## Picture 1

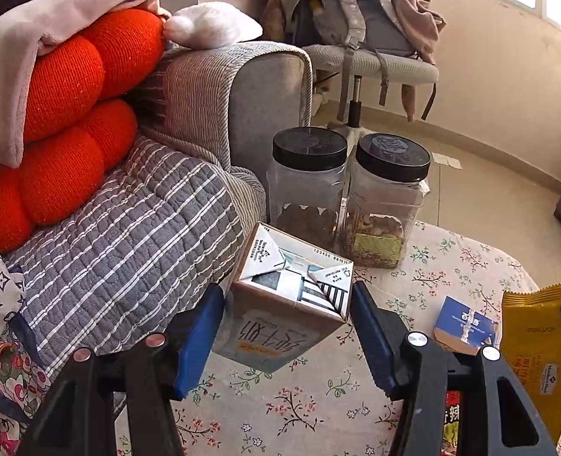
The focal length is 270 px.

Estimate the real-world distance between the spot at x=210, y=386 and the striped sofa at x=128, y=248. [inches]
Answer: around 6.3 inches
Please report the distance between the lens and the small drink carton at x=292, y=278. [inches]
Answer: around 4.1 inches
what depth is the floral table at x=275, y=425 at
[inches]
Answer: around 8.1 inches
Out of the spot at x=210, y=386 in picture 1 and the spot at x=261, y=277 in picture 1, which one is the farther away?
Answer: the spot at x=210, y=386 in picture 1
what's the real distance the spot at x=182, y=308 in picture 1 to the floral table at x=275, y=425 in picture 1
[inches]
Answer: around 6.4 inches
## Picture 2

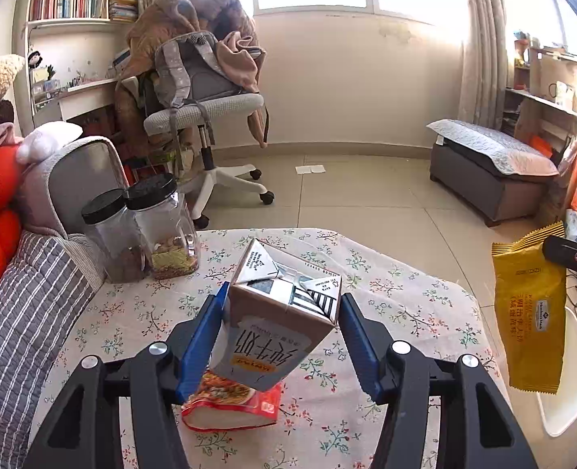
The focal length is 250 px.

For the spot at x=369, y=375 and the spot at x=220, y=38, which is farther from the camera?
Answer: the spot at x=220, y=38
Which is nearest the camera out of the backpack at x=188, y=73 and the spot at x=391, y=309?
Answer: the spot at x=391, y=309
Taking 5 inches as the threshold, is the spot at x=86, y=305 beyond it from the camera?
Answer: yes
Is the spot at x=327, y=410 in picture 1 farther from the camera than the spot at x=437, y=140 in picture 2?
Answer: no
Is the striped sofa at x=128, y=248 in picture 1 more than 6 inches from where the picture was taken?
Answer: yes
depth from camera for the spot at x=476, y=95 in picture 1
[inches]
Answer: around 43.3 inches
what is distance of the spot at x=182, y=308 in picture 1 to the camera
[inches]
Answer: around 11.0 inches
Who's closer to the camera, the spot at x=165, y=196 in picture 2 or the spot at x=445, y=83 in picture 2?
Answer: the spot at x=165, y=196 in picture 2
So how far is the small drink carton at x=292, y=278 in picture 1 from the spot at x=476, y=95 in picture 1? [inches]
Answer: around 67.6 inches
